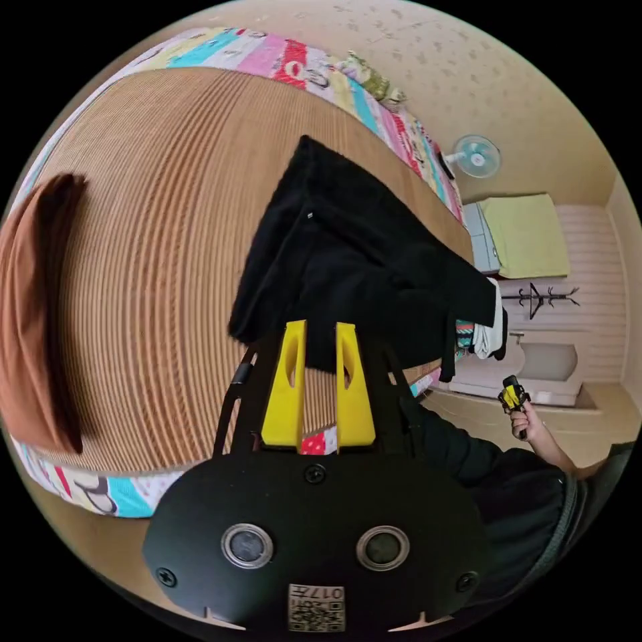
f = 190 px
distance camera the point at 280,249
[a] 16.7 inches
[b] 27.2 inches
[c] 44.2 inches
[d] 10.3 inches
[d]
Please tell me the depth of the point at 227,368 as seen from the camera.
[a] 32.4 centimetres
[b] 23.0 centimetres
[b]
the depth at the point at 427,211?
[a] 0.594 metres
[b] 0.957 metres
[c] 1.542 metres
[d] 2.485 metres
[a]
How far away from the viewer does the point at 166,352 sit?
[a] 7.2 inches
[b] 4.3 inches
[a]
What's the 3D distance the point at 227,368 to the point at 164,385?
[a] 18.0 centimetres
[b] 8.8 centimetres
[b]
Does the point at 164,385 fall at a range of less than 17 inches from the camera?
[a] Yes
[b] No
[a]
